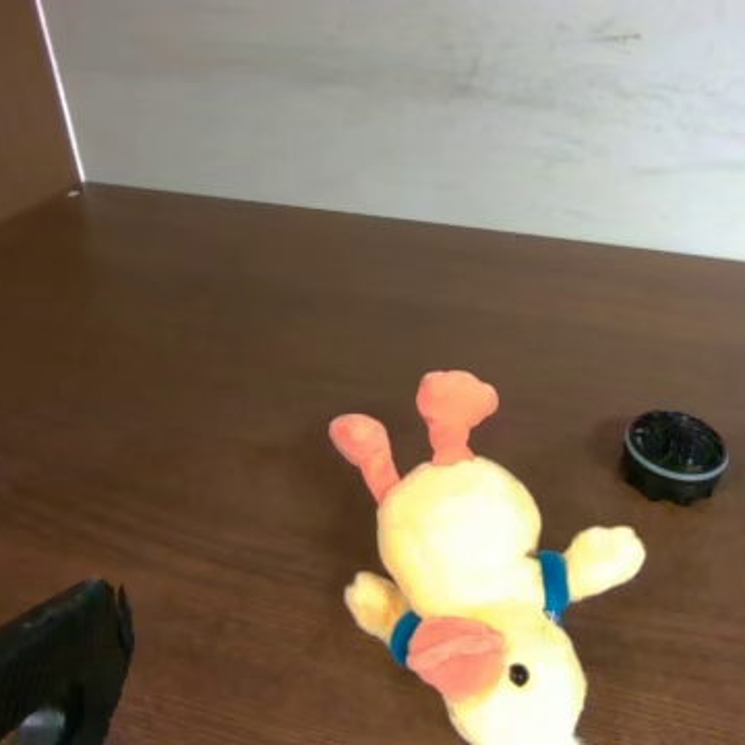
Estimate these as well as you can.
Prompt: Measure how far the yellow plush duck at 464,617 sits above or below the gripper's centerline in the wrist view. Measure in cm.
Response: down by 10.2 cm

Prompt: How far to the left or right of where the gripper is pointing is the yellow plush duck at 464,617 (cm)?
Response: right by 0.5 cm

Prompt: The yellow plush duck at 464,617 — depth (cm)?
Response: about 22.7 cm

